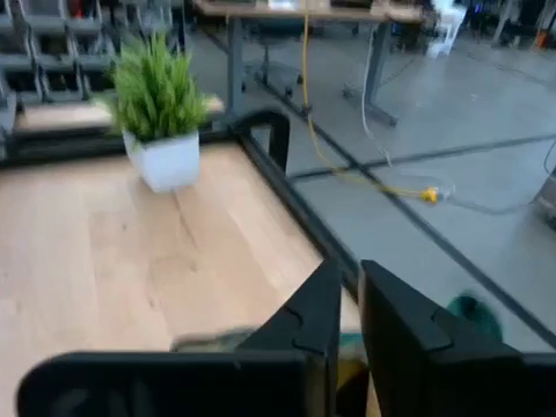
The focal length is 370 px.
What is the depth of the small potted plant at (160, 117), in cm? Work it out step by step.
Physical size ≈ 16.5 cm
Endpoints: (133, 41), (184, 185)
Size in the image = √((184 - 133)² + (185 - 41)²) = 153 px
Distance = focal length · physical size / size in the image = 370 · 16.5 / 153 = 39.9 cm
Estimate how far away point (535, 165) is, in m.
2.680
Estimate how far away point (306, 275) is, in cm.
36.8
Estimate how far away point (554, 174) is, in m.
2.275
